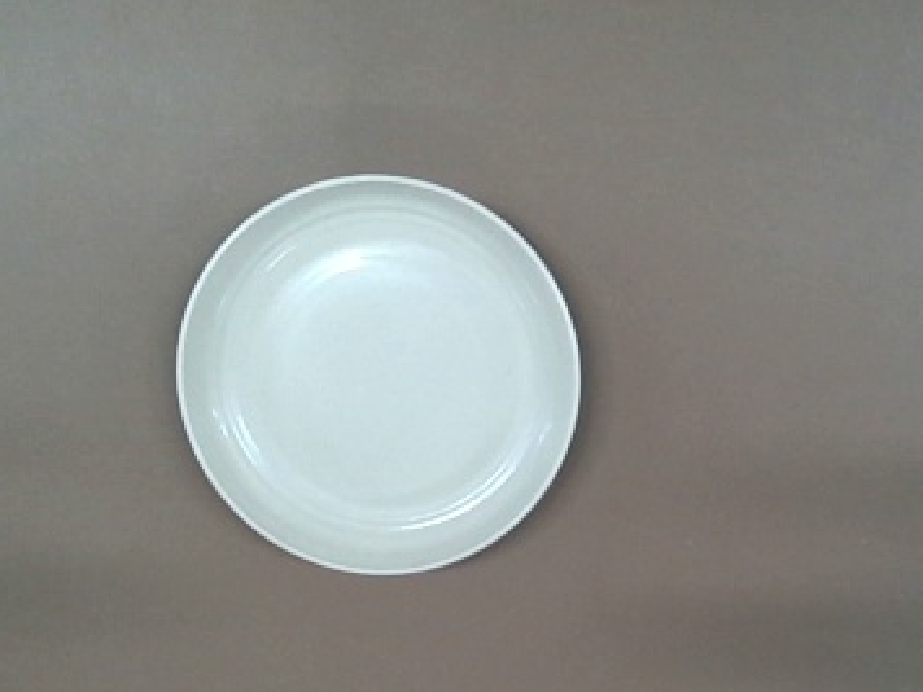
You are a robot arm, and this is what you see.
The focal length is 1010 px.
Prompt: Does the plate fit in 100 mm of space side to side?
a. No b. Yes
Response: a

